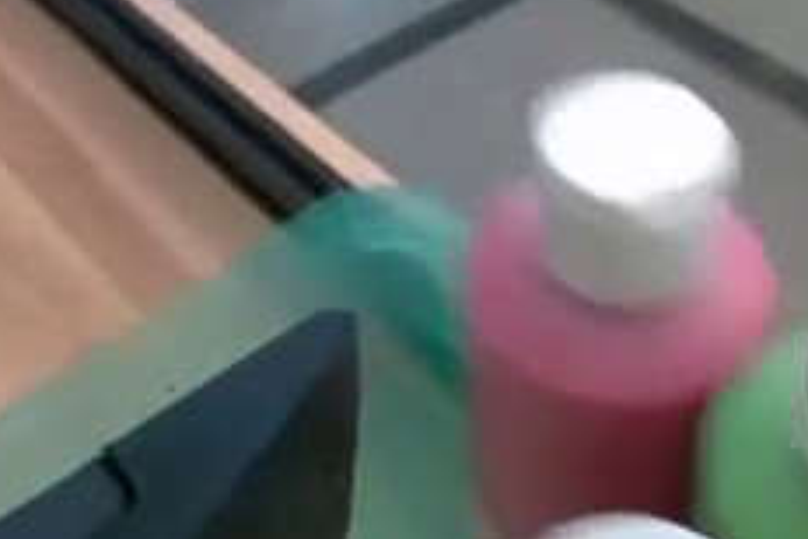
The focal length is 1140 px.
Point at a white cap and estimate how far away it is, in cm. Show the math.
Location: (631, 141)
Edges: (633, 75), (633, 306)
Size in pixels = 306 - 75 = 231 px
Physical size ~ 3.3 cm
Depth = focal length * physical size / size in pixels = 1140 * 3.3 / 231 = 16.3 cm
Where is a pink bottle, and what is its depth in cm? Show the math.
Location: (624, 274)
Edges: (474, 324), (771, 314)
Size in pixels = sqrt((771 - 474)**2 + (324 - 314)**2) = 297 px
Physical size ~ 4.5 cm
Depth = focal length * physical size / size in pixels = 1140 * 4.5 / 297 = 17.3 cm
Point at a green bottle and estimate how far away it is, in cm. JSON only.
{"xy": [764, 474], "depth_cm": 15.1}
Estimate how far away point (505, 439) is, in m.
0.180
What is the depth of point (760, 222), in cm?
156.1
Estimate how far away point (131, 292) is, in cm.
35.1
